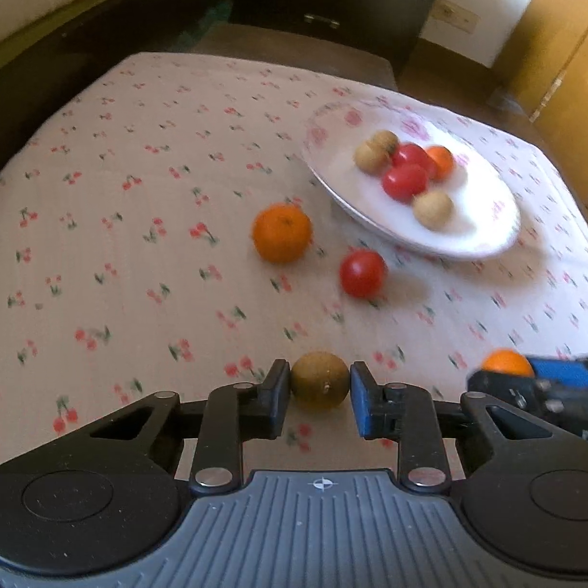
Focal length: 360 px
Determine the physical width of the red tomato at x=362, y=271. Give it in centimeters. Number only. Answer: 3
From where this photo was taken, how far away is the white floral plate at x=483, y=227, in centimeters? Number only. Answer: 27
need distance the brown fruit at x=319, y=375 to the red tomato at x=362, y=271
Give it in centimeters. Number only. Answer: 7
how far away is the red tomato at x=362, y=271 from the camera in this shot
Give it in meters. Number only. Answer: 0.20
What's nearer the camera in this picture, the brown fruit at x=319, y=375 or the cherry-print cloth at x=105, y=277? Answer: brown fruit
